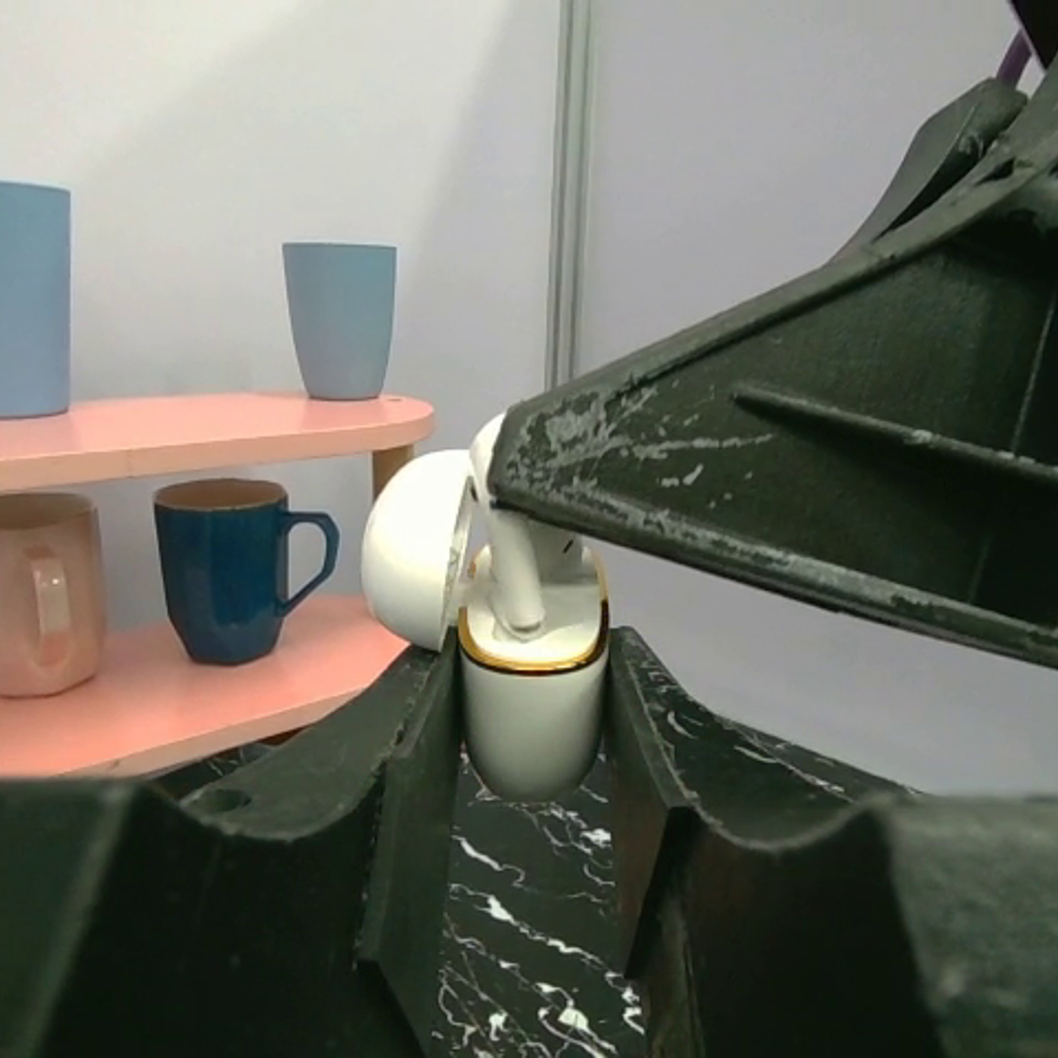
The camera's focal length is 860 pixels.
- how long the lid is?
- 1.1 inches
